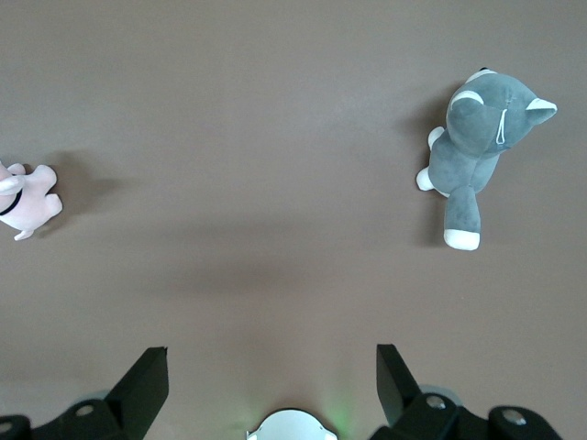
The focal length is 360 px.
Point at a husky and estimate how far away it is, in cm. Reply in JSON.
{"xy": [477, 138], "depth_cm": 49.5}
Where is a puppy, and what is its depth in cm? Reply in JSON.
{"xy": [23, 199], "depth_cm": 60.2}
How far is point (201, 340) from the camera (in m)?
0.72
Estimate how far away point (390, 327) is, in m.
0.69
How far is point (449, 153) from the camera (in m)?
0.55
